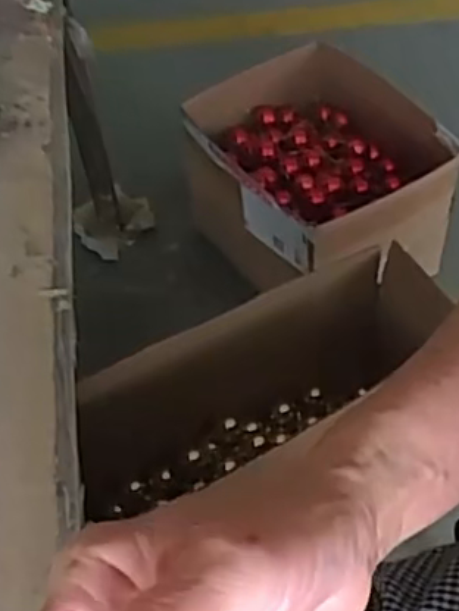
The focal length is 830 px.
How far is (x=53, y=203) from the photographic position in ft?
1.36

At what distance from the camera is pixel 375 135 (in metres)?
1.25

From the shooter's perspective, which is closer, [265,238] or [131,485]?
[131,485]

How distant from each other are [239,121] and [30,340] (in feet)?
3.21

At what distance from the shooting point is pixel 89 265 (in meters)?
1.34

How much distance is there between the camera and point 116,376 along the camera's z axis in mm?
881

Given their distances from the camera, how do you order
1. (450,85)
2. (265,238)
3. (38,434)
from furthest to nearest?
1. (450,85)
2. (265,238)
3. (38,434)

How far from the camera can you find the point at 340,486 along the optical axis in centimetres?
23.1

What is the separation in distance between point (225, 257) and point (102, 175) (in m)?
0.24

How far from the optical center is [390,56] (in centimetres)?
161.6

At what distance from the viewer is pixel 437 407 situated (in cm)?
27.5

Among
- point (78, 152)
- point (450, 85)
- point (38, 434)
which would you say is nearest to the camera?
point (38, 434)

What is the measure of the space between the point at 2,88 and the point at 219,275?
87.6cm

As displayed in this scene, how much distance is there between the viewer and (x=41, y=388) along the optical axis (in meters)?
0.34

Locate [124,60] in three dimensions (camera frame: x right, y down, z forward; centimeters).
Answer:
(-19.7, -45.7, 160.9)

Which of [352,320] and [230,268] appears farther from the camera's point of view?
[230,268]

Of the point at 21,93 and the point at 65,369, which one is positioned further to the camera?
the point at 21,93

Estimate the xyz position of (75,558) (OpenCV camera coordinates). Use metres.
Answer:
(-0.039, 0.065, 0.209)

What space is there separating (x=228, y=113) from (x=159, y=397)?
0.52 meters

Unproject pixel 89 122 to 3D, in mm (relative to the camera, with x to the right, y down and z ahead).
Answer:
(-211, -274, 1286)

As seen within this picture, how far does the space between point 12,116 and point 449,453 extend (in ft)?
0.98

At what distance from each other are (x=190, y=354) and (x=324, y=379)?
0.667 feet

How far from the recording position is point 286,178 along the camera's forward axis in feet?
3.87
